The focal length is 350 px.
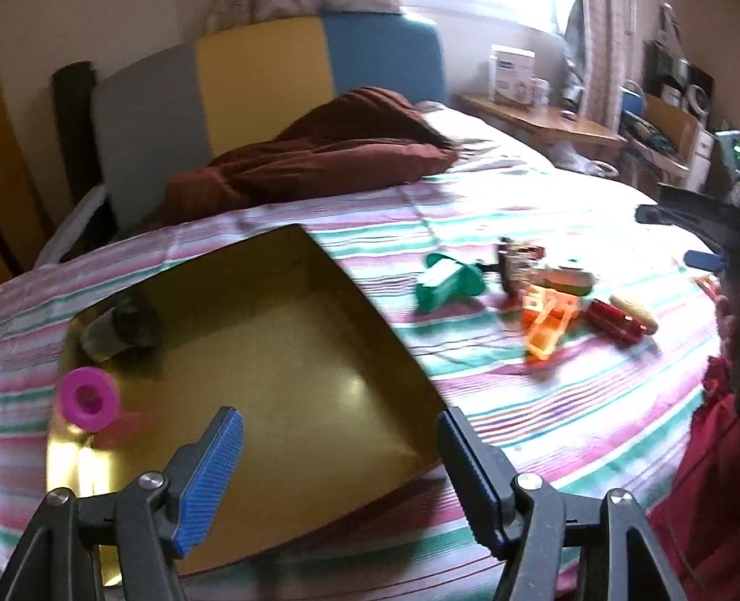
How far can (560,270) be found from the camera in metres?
0.33

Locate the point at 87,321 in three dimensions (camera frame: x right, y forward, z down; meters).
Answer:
(-0.288, 0.267, 0.018)

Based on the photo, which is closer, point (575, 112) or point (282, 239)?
point (282, 239)

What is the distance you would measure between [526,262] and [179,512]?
13.94 inches

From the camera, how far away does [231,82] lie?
0.78 meters

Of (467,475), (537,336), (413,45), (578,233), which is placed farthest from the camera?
(413,45)

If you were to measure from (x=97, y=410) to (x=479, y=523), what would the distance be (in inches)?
11.72

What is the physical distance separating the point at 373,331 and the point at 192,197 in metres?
0.39

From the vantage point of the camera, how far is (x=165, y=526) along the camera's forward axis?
2.15 inches

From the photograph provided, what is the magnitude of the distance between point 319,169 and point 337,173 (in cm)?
2.7

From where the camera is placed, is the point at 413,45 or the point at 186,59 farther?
the point at 413,45

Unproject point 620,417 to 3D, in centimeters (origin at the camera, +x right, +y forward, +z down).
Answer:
(22.1, 22.9, 9.7)

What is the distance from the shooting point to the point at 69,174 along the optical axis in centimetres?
78.7

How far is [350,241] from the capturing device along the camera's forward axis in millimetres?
421

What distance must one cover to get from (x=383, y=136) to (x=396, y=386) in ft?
1.60

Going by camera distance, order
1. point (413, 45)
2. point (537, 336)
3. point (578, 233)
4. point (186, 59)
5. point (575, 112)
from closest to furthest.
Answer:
1. point (537, 336)
2. point (578, 233)
3. point (186, 59)
4. point (413, 45)
5. point (575, 112)

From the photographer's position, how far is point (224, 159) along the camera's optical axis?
2.170ft

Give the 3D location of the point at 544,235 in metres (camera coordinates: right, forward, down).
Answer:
(0.249, 0.441, -0.094)

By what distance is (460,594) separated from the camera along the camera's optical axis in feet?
0.48

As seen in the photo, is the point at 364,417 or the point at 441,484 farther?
the point at 364,417

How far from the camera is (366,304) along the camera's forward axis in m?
0.26

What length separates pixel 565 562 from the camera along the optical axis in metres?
0.15

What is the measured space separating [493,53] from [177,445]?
1.43 metres
